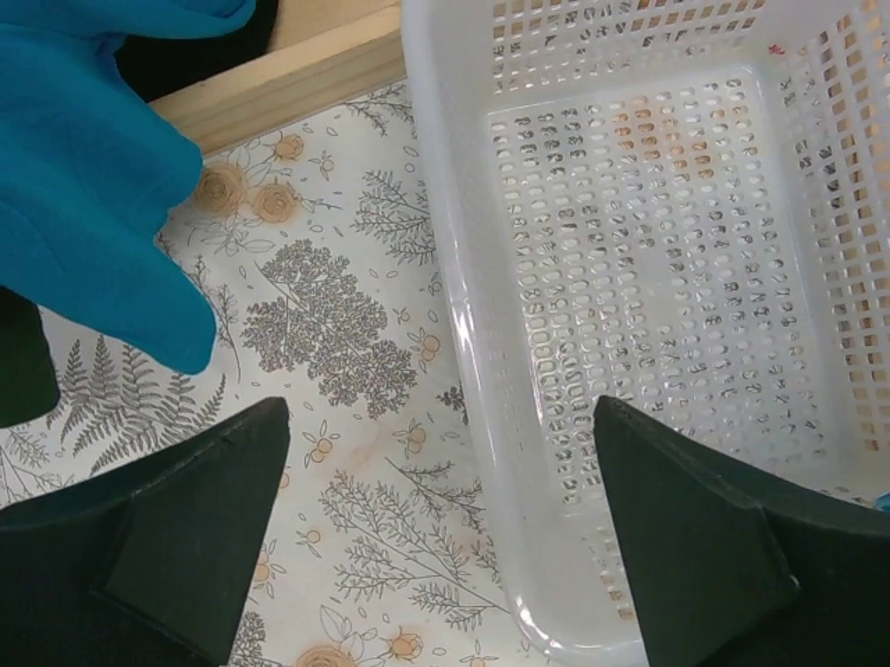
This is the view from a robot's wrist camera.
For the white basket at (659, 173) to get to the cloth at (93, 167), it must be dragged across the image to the left.
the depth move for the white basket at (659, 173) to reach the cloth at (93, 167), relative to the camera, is closer
